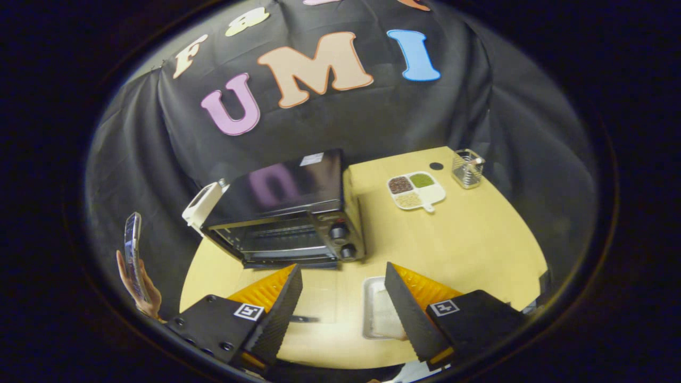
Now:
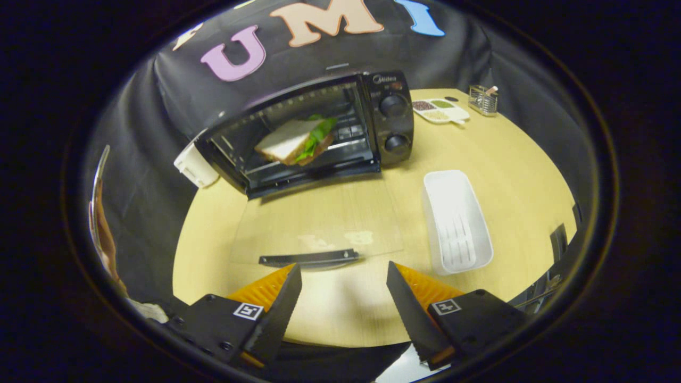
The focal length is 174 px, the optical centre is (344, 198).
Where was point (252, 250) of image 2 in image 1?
hidden
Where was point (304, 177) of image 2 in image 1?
[284, 261]
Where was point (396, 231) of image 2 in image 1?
[340, 312]
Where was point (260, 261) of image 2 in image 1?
hidden
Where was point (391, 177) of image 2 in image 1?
[349, 270]
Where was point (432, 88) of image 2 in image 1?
[421, 149]
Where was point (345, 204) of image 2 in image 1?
[309, 287]
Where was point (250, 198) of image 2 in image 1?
[245, 267]
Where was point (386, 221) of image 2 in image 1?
[335, 304]
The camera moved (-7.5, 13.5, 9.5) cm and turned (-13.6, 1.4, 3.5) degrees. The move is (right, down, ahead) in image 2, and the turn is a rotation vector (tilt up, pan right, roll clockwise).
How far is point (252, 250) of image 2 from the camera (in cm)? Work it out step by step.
In image 1: hidden, so can't triangulate
Estimated depth ~ 26.3 cm
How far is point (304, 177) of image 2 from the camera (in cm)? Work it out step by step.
In image 1: (284, 261)
Lens distortion: too large to triangulate
Estimated depth ~ 30.2 cm
